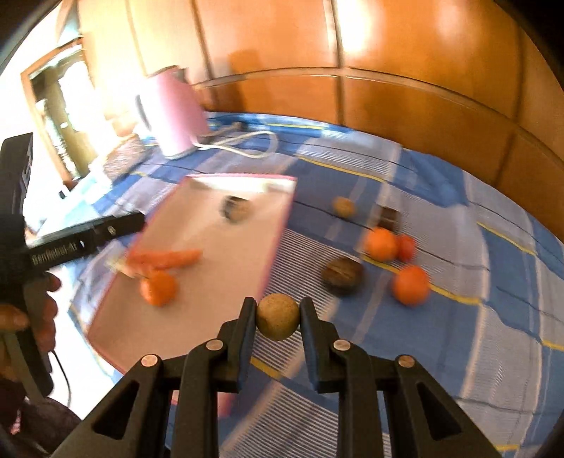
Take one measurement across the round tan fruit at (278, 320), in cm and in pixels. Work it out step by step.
Real span ≈ 2.7 cm
Endpoints: (278, 292), (278, 341)
Span in the image = 341 - 292 = 49 px
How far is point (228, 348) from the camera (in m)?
0.077
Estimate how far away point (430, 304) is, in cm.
18.1
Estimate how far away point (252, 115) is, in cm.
50.3
